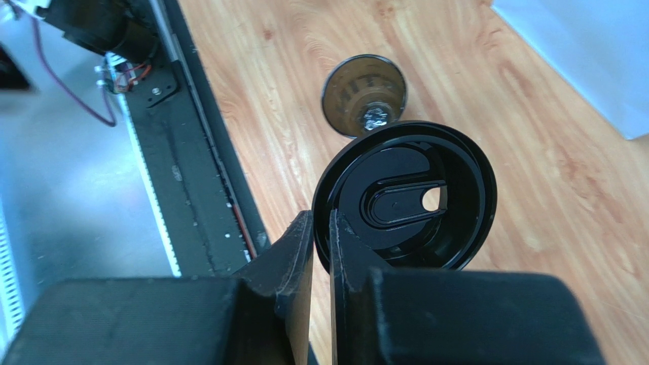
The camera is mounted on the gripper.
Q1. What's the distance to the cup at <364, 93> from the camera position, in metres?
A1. 0.41 metres

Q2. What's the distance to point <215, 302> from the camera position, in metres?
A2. 0.03 metres

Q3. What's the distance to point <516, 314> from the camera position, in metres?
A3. 0.03 metres

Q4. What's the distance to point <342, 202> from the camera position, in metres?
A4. 0.15 metres

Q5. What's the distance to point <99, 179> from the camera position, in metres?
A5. 0.56 metres

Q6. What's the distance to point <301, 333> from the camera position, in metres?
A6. 0.09 metres

